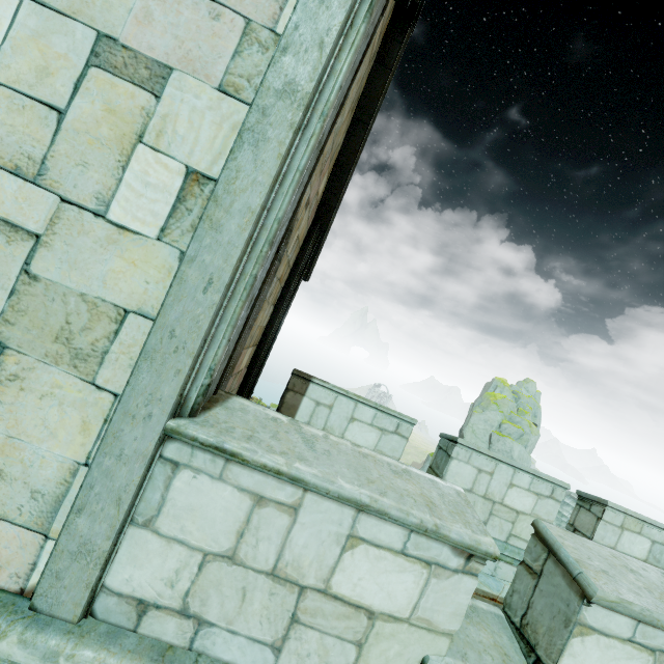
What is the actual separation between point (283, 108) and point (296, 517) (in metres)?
2.40

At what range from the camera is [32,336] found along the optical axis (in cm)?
186

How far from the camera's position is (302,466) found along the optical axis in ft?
6.65

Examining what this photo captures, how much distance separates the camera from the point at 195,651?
1977 mm

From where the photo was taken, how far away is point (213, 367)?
6.57 feet

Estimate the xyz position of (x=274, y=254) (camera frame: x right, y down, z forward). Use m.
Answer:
(-0.41, -0.55, 2.38)

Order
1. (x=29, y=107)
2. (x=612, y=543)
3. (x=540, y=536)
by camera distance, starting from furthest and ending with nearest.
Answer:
(x=612, y=543)
(x=540, y=536)
(x=29, y=107)

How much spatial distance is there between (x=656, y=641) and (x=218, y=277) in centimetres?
369

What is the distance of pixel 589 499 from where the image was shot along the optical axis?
6.23 m

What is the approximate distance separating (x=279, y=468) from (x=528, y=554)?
2.27 m

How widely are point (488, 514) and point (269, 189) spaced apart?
628 cm

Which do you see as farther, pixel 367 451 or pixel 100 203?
pixel 367 451

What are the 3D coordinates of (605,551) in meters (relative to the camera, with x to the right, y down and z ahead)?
(2.22, 1.78, 2.70)

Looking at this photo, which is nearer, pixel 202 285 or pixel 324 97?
pixel 202 285

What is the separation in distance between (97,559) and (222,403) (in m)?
1.06

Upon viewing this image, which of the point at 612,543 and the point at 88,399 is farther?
the point at 612,543

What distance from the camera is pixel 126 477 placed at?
1.86 meters

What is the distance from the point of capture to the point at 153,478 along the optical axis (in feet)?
6.34

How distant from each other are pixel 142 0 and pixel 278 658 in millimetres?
3927

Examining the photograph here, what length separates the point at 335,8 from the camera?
1908 millimetres

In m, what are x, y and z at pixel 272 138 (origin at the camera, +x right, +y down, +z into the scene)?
(-0.34, -1.10, 1.89)

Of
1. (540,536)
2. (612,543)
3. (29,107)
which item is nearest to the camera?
(29,107)

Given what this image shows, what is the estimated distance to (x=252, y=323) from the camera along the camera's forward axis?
4.71 m
